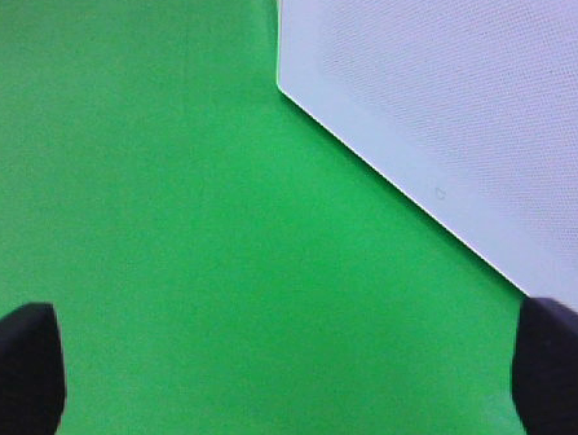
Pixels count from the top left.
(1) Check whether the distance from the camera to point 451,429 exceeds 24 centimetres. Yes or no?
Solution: Yes
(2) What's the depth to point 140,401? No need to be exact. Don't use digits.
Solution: Thirty-eight centimetres
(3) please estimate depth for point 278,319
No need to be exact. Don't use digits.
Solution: Forty-one centimetres
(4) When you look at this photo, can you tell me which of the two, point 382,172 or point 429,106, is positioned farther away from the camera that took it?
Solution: Point 382,172
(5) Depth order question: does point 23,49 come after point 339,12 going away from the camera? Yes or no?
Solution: Yes
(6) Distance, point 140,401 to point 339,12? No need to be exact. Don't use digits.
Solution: Twenty-seven centimetres
